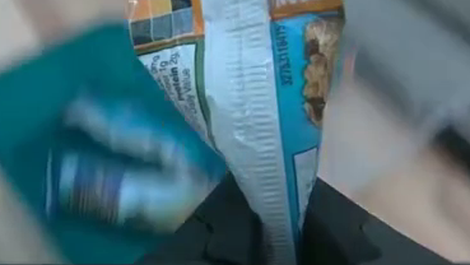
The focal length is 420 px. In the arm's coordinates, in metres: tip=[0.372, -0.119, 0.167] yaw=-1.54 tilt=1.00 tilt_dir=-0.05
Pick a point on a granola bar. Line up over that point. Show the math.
Granola bar: at (251, 68)
Going straight down, the gripper lands at: (268, 179)
Gap right in the image ≈ -0.011 m
Gap up in the image ≈ 0.001 m
Image right, in the arm's axes = (cos(yaw), sin(yaw)) = (cos(-1.54), sin(-1.54)) = (0.031, -1.000)
Image up, in the arm's axes = (-sin(yaw), cos(yaw)) = (1.000, 0.031)
Move = gap right · image right + gap up · image up = -0.011 · (0.031, -1.000) + 0.001 · (1.000, 0.031) = (0.001, 0.011) m
Target = tip + move = (0.372, -0.119) + (0.001, 0.011) = (0.373, -0.108) m
Distance to move = √(0.001² + 0.011²) = 0.011 m
Lined up already (within 0.02 m)? 0.011 < 0.02, so yes
